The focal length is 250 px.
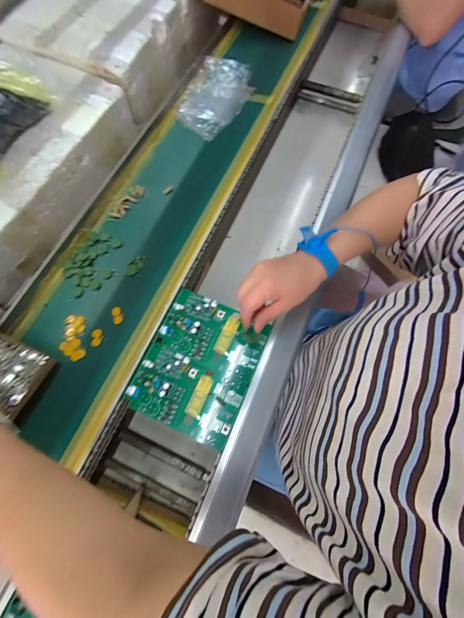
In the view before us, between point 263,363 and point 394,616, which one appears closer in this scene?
point 394,616

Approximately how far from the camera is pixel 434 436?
0.602 feet

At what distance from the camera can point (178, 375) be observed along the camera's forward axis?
0.374m

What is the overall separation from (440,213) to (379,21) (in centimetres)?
90.8

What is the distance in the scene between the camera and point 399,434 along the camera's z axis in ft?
0.652

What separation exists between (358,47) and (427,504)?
3.833 ft

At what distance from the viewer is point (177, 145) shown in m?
0.505

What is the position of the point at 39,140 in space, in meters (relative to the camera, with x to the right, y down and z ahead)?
(-0.335, -0.294, 0.440)

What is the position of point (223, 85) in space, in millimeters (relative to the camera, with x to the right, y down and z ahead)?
(-18, -474, 538)

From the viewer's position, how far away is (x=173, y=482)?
1.357 ft

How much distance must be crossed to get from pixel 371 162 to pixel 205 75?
541 millimetres

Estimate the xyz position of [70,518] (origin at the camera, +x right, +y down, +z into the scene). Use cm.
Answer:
(-13.5, 17.5, 21.2)

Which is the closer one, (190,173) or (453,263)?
(453,263)

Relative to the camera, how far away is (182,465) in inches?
15.60

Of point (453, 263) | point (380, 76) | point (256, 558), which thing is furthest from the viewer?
point (380, 76)

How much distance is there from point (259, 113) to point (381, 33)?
2.055 feet

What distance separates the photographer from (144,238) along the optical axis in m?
0.438

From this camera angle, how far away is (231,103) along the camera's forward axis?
1.745 feet

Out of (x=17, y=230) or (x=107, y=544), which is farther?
(x=17, y=230)

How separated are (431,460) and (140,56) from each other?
2.504ft

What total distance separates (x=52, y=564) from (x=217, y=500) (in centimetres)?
28.6

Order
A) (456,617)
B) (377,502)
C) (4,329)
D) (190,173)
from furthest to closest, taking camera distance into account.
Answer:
1. (190,173)
2. (4,329)
3. (377,502)
4. (456,617)

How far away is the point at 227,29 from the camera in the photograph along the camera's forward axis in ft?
2.036
